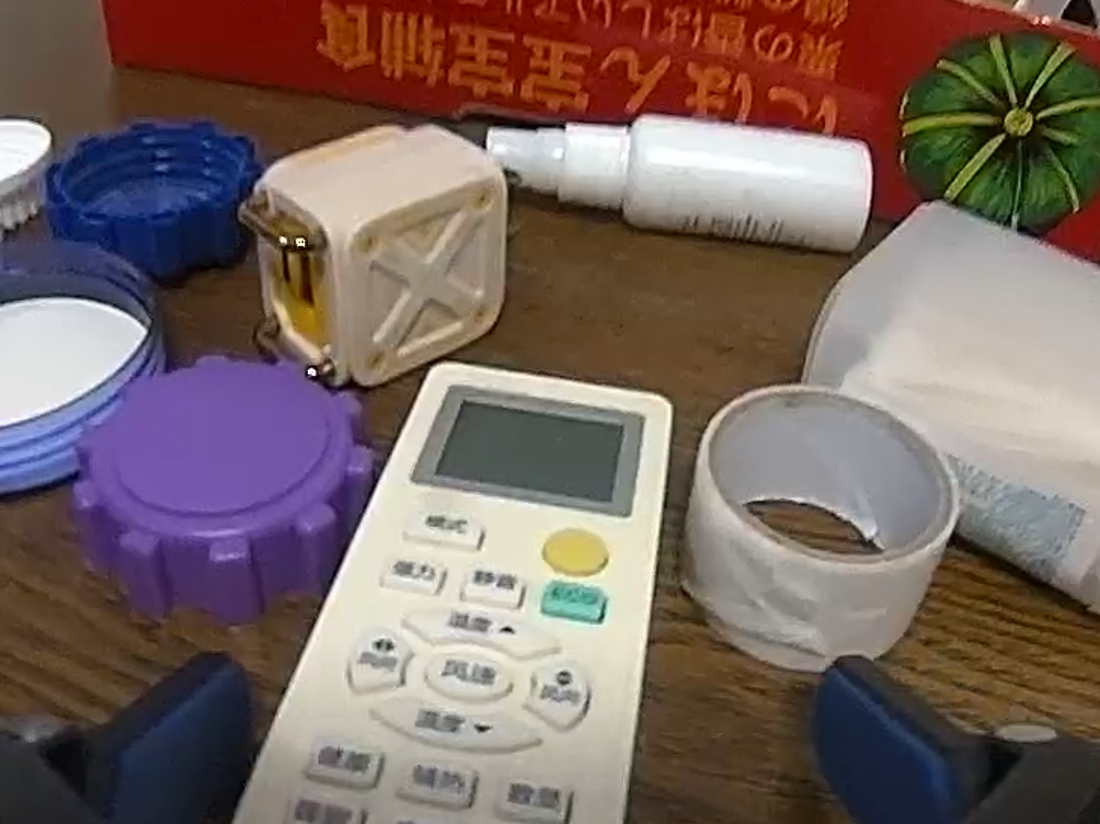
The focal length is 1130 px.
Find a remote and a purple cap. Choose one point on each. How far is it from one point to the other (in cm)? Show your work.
Remote: at (453, 660), depth ≈ 15.3 cm
Purple cap: at (219, 486), depth ≈ 17.9 cm
Gap in the image plane ≈ 4.6 cm
Depth gap = 17.9 - 15.3 = 2.6 cm
Distance = √(gap in the image plane² + depth gap²) = √(4.6² + 2.6²) = 5.3 cm
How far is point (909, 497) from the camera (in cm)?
19.2
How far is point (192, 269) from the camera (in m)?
0.259
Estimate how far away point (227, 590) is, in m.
0.175
